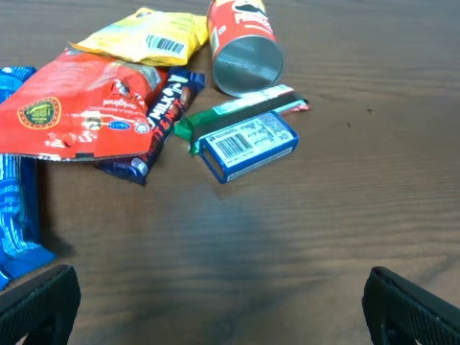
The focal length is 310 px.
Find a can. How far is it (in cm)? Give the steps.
Location: (247, 53)
Edge pixels: (212, 49), (276, 43)
Size in the image = √((276 - 212)² + (49 - 43)²) = 64 px
True size ≈ 5.8 cm
Depth = focal length · true size / size in the image = 310 · 5.8 / 64 = 28.1 cm
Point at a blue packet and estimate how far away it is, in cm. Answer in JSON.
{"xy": [0, 252], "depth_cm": 17.7}
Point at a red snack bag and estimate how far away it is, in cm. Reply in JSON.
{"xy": [73, 116], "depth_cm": 21.5}
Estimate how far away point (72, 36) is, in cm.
36.2
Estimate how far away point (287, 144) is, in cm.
26.2
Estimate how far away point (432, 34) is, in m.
0.453
